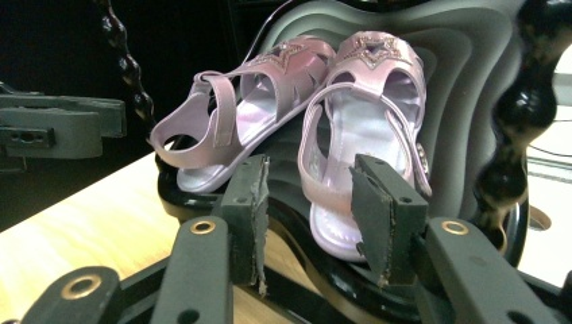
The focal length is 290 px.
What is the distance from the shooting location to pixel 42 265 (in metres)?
0.339

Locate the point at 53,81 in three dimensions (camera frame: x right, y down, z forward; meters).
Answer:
(-0.703, -0.241, 0.882)

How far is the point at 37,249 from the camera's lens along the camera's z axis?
1.192 feet

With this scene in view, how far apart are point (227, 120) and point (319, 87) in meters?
0.091

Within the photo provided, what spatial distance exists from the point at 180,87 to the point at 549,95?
4.316 feet

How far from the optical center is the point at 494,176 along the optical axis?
0.101 metres

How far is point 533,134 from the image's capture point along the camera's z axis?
8.8 cm

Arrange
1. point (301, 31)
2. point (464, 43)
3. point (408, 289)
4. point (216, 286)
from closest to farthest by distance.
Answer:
point (216, 286) < point (408, 289) < point (464, 43) < point (301, 31)

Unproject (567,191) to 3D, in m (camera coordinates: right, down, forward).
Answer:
(0.328, 0.035, 0.339)

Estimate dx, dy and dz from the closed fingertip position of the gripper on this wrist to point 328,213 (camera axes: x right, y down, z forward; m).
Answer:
(0.016, 0.024, 0.058)

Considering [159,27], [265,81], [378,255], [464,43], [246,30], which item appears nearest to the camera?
[378,255]

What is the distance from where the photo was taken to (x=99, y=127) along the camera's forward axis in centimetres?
15.3

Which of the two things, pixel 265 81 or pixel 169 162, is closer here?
pixel 169 162

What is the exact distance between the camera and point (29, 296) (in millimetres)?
305

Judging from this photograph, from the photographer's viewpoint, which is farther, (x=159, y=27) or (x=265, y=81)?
(x=159, y=27)

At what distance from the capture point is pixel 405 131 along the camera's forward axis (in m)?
0.146

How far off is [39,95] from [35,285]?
24.3cm

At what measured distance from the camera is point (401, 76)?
200mm

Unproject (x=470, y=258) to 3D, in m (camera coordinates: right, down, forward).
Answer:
(0.037, 0.019, 0.058)

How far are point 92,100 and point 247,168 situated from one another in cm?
14.7

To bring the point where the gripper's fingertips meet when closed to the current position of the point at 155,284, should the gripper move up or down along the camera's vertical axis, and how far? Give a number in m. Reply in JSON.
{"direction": "down", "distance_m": 0.021}

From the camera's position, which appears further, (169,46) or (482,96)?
(169,46)

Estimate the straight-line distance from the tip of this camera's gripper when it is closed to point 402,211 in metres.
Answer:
0.046

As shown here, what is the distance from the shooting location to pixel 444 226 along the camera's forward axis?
0.225 ft

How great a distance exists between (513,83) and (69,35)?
1.140 m

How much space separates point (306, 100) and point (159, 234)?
0.815 ft

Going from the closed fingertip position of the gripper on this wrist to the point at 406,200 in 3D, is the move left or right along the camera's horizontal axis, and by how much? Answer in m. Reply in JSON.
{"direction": "right", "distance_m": 0.022}
